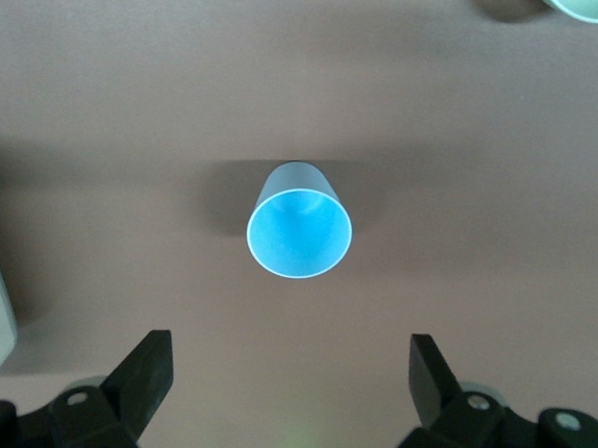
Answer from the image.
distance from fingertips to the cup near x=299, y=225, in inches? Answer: 8.3 inches.
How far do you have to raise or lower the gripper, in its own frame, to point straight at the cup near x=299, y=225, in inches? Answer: Up 0.9 inches.
